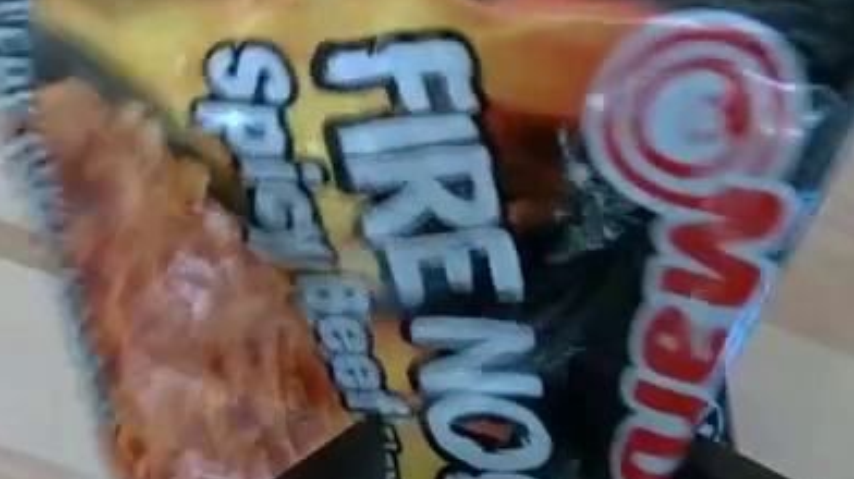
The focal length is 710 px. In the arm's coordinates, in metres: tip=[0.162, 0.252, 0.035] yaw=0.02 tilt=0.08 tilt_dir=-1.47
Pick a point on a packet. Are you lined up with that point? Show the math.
Packet: at (425, 183)
Where the gripper would land: (526, 450)
Offset right in the image ≈ -0.014 m
Offset up in the image ≈ 0.044 m
Image right, in the arm's axes = (cos(yaw), sin(yaw)) = (cos(0.02), sin(0.02)) = (1.000, 0.020)
Image up, in the arm's axes = (-sin(yaw), cos(yaw)) = (-0.020, 1.000)
Move = offset right · image right + offset up · image up = -0.014 · (1.000, 0.020) + 0.044 · (-0.020, 1.000) = (-0.015, 0.044) m
Goal = tip + move = (0.162, 0.252) + (-0.015, 0.044) = (0.147, 0.296) m
Distance to move = √((-0.015)² + 0.044²) = 0.046 m
Lined up (within 0.02 m)? 0.046 ≥ 0.02, so no
